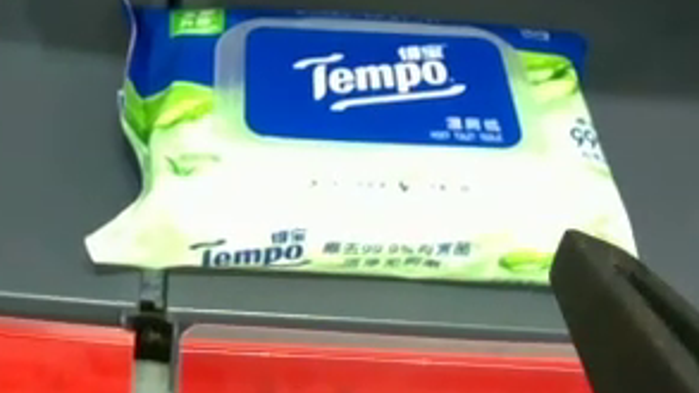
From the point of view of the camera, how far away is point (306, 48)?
0.308 m

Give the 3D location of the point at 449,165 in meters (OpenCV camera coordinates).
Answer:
(0.033, -0.010, 0.289)

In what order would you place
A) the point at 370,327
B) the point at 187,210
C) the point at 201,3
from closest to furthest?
the point at 187,210, the point at 370,327, the point at 201,3

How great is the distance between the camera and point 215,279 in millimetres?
296

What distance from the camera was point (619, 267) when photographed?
0.392 ft

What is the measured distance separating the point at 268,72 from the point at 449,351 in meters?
0.125

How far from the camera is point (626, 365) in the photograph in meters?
0.110

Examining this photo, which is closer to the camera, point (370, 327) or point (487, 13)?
point (370, 327)

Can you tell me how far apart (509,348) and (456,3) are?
19.5 centimetres

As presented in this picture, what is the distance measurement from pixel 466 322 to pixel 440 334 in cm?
1.1

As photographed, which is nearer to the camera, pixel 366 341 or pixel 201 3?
pixel 366 341

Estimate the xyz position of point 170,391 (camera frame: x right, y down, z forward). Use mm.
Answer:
(-68, 75, 291)

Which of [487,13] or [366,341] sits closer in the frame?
[366,341]

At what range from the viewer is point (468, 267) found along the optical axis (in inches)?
12.19

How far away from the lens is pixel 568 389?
328 mm

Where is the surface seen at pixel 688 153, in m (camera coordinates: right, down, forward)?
(0.150, -0.018, 0.400)

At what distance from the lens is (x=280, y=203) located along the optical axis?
0.274m

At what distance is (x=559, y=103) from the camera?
0.325 m

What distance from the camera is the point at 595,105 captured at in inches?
16.03

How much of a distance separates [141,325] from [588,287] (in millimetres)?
199

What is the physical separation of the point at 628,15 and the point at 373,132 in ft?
0.731

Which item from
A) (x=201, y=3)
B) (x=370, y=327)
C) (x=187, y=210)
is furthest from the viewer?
(x=201, y=3)

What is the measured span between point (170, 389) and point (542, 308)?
0.490 feet
